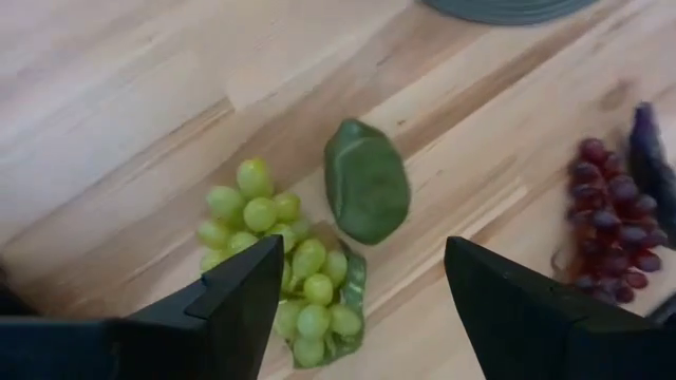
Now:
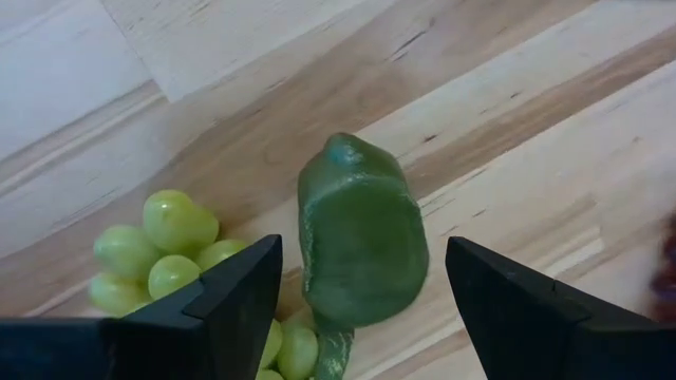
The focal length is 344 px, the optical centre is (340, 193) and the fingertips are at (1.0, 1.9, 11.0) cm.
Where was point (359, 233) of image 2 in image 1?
[369, 173]
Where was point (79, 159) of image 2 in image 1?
[182, 152]
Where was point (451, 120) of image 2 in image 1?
[412, 110]
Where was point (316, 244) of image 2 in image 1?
[344, 182]
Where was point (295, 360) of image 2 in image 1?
[334, 269]
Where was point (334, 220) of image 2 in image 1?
[352, 166]
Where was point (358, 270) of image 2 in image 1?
[368, 201]
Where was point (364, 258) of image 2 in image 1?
[371, 191]
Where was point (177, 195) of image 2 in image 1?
[256, 162]
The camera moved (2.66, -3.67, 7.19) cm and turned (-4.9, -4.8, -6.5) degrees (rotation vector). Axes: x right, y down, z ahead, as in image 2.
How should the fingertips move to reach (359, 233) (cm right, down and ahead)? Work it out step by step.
In image 1: (369, 173)
Lens distortion: small
Without the rotation = (369, 173) rotated by (4.9, 4.8, 6.5) degrees = (402, 148)
Shift in y = 148 − 233 = -85 px
Pixels from centre = 148 − 193 = -45 px
Depth = (focal length × move down − pixels from centre × move ahead) / shift = (344 × (-3.67) − (-45) × 7.19) / (-85) = (-1262.48 − (-323.55)) / (-85) = -938.93 / (-85) = 11.0 cm
Right of the camera = (x − centre x) × depth / focal length = (359 − 340) × 11.0 / 344 = 0.6 cm
Down from the camera = (y − centre y) × depth / focal length = (233 − 193) × 11.0 / 344 = 1.3 cm
Offset = (right, down, depth) − fingertips = (0.6, 1.3, 11.0) − (1.0, 1.9, 11.0) = (-0.4, -0.6, 0.0) cm
Between the fingers? yes
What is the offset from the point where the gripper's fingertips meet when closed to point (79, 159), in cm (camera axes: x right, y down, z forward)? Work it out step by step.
In image 1: (182, 152)
Lens distortion: small
Without the rotation = (182, 152) rotated by (4.9, 4.8, 6.5) degrees = (221, 108)
Shift in x = 221 − 79 = 142 px
Pixels from centre = 221 − 340 = -119 px
Depth = (focal length × move right − pixels from centre × move ahead) / shift = (344 × 2.66 − (-119) × 7.19) / 142 = (915.04 − (-855.61)) / 142 = 1770.65 / 142 = 12.5 cm
Right of the camera = (x − centre x) × depth / focal length = (79 − 340) × 12.5 / 344 = -9.5 cm
Down from the camera = (y − centre y) × depth / focal length = (159 − 193) × 12.5 / 344 = -1.2 cm
Offset = (right, down, depth) − fingertips = (-9.5, -1.2, 12.5) − (1.0, 1.9, 11.0) = (-10.5, -3.1, 1.5) cm
Between the fingers? no
